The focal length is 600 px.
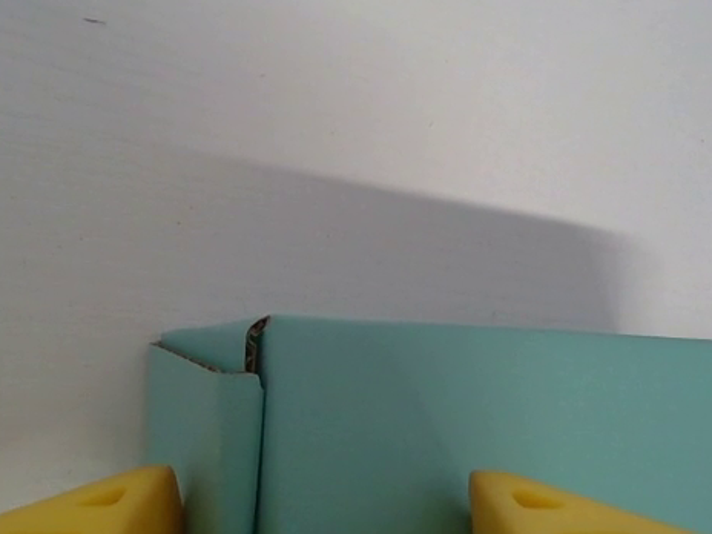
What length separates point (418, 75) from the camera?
149 millimetres

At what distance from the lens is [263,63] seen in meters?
0.125

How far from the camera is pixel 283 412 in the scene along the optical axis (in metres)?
0.086

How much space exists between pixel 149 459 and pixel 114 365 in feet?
0.062

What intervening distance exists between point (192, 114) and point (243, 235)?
26 mm

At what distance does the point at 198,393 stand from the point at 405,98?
0.089 m

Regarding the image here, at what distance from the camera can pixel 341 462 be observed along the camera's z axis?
8.9cm

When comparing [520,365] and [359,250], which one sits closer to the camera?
[520,365]

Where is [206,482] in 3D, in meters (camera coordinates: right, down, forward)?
(-0.022, 0.032, 0.086)

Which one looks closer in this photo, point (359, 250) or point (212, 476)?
point (212, 476)

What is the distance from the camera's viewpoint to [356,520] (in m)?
0.088

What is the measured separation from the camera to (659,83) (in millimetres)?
206

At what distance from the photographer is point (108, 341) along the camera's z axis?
10.9cm

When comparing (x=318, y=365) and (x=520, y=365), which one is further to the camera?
(x=520, y=365)

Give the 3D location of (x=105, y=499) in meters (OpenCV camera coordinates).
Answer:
(-0.034, 0.031, 0.078)

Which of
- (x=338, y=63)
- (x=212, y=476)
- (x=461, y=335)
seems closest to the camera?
(x=212, y=476)

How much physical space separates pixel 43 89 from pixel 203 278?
0.045 meters

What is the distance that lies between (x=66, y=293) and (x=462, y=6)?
11.8 cm

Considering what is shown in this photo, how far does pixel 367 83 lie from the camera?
0.461ft

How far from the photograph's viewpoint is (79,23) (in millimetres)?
105

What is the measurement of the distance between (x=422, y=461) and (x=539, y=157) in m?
0.107

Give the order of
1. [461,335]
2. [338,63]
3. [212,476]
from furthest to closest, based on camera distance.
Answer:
1. [338,63]
2. [461,335]
3. [212,476]

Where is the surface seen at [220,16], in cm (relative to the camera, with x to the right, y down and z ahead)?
(-2.7, -5.0, 12.0)
